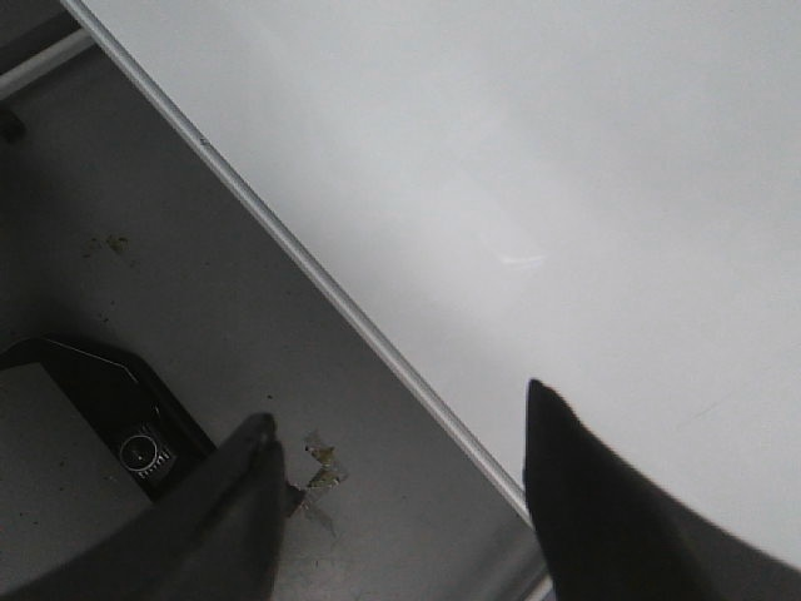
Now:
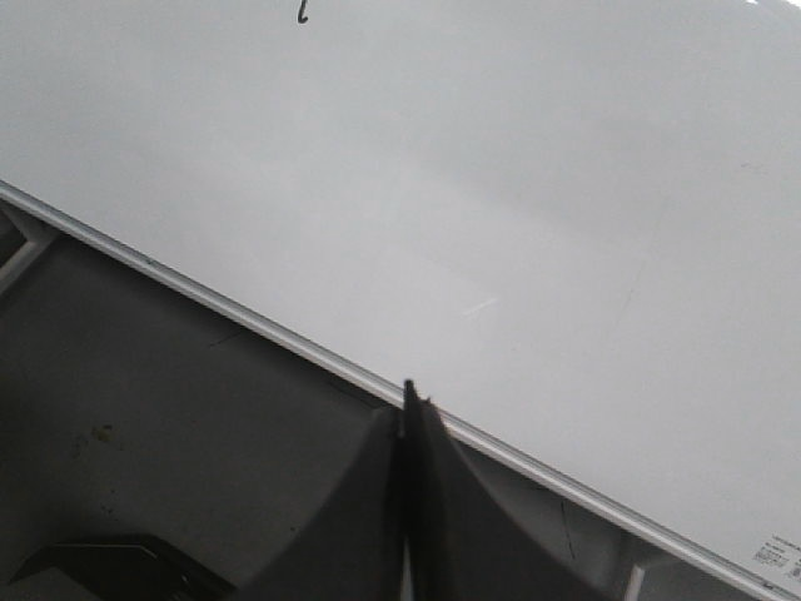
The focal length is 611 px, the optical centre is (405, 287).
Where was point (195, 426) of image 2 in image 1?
[208, 269]
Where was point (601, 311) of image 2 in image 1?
[676, 403]
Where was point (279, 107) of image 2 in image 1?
[404, 29]
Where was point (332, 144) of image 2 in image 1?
[449, 99]
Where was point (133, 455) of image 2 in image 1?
[141, 275]
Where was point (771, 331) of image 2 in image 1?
out of view
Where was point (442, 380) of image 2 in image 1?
[472, 387]
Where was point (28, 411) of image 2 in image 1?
[50, 196]
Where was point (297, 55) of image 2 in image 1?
out of view
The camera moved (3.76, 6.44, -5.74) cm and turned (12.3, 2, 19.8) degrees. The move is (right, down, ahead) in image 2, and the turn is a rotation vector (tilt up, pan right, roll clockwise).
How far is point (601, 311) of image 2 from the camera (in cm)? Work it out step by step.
In image 1: (676, 403)
Lens distortion: small
Corrected for the turn = (676, 403) rotated by (-12.3, -2, -19.8) degrees = (710, 439)
Parallax in y = 439 − 311 = 128 px
Pixels from centre = 439 − 287 = 152 px
Depth = (focal length × move down − pixels from centre × move ahead) / parallax = (611 × 6.44 − 152 × (-5.74)) / 128 = (3934.84 − (-872.48)) / 128 = 4807.32 / 128 = 37.6 cm
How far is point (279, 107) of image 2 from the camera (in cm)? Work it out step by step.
In image 1: (404, 29)
Lens distortion: small
Corrected for the turn = (404, 29) rotated by (-12.3, -2, -19.8) degrees = (323, 188)
Parallax in y = 188 − 107 = 81 px
Pixels from centre = 188 − 287 = -99 px
Depth = (focal length × move down − pixels from centre × move ahead) / parallax = (611 × 6.44 − (-99) × (-5.74)) / 81 = (3934.84 − 568.26) / 81 = 3366.58 / 81 = 41.6 cm
